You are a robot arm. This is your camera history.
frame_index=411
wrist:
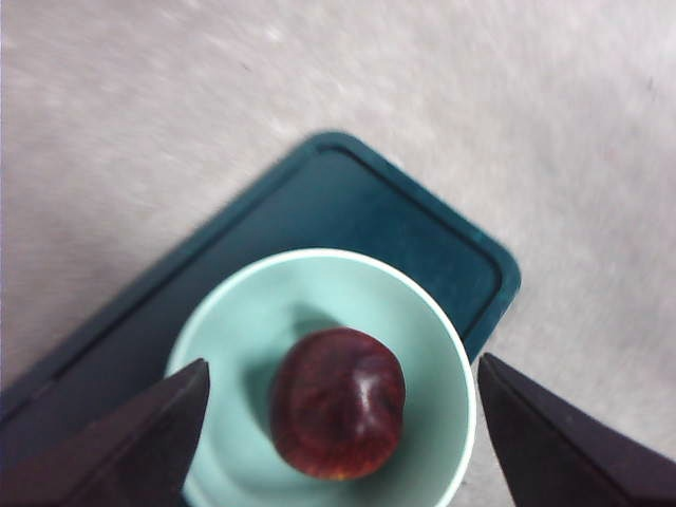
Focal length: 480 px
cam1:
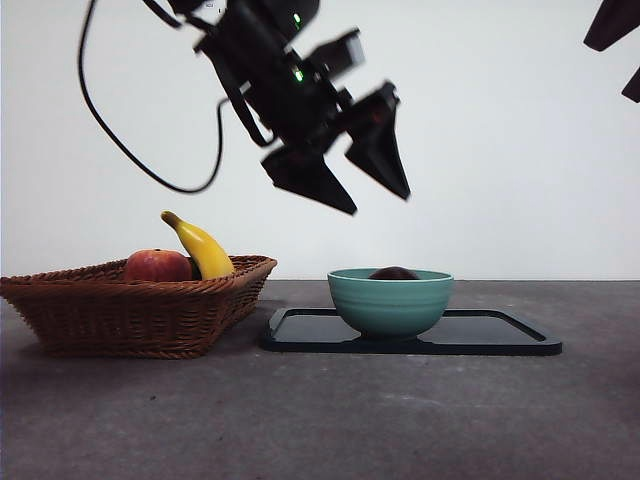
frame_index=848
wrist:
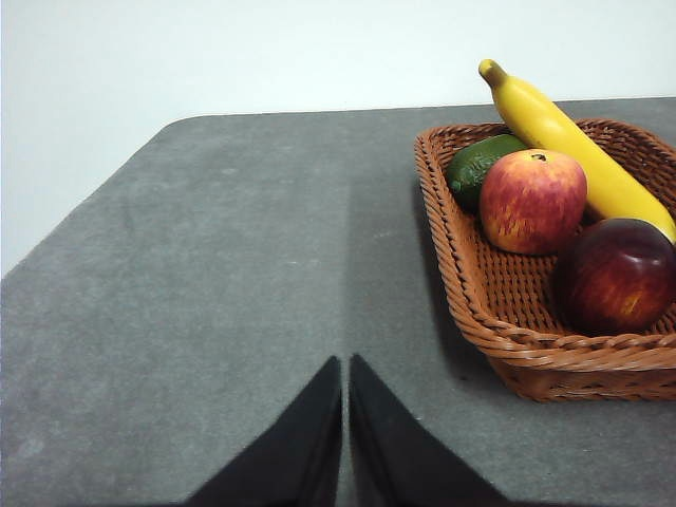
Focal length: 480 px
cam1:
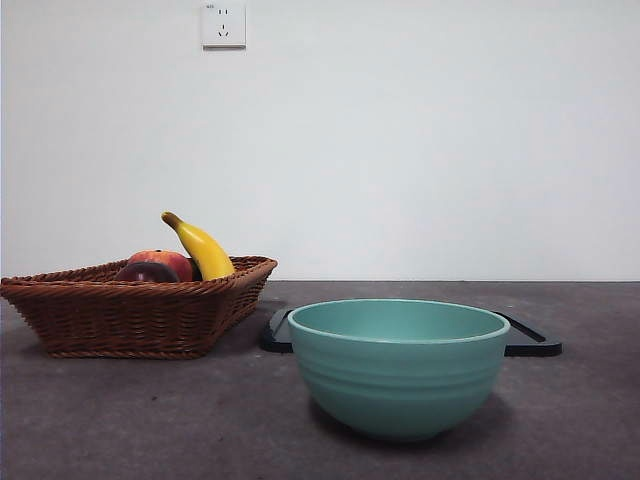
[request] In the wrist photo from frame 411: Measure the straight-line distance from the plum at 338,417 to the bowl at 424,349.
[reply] 56 mm
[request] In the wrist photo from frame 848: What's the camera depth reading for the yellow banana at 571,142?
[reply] 370 mm
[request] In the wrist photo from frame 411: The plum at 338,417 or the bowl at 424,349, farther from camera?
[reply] the bowl
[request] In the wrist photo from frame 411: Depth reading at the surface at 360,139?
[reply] 328 mm
